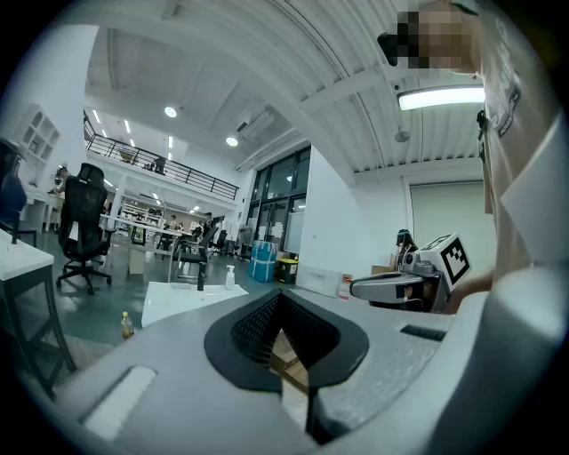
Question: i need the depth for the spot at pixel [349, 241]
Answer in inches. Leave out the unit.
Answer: 102.8

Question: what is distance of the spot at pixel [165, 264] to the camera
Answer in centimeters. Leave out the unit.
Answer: 228.6

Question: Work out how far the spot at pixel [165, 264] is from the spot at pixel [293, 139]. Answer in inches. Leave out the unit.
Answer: 219.1

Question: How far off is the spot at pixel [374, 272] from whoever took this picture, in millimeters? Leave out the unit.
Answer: 2139

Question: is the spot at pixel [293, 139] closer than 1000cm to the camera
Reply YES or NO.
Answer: YES

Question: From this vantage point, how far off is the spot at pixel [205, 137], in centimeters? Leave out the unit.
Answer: 543.0

